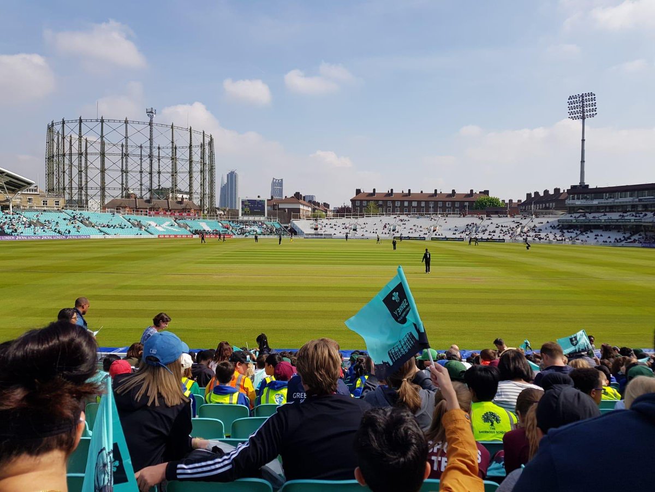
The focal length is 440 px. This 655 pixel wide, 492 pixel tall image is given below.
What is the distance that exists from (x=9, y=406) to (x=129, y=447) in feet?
5.65

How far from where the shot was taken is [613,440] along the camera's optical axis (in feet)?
3.81

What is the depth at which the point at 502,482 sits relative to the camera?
7.59 feet

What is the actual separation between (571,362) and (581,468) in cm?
574

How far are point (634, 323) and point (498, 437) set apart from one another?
13.6m

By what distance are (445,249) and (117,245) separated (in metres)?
38.1

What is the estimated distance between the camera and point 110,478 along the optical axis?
2029mm

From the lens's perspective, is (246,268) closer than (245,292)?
No

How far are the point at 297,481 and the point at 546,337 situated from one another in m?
12.1

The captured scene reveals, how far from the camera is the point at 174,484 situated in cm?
291

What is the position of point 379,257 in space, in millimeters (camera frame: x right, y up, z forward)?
(4513, -979, 38062)

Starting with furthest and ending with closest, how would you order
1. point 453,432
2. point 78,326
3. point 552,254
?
point 552,254, point 453,432, point 78,326

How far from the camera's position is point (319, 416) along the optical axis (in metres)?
2.97

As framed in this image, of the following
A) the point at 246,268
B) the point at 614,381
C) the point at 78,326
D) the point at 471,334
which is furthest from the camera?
the point at 246,268

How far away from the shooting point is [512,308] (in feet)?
54.4

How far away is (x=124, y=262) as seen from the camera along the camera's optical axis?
3008cm

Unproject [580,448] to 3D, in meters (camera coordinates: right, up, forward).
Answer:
(0.68, -0.55, 1.17)

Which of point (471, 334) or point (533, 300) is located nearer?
point (471, 334)

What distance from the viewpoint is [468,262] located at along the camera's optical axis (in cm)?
3447

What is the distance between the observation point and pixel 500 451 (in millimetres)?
3514

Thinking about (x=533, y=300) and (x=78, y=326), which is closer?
(x=78, y=326)

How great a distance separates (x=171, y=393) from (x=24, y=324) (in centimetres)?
1261

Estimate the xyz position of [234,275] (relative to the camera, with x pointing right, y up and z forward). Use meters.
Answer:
(-5.21, -1.67, 24.36)
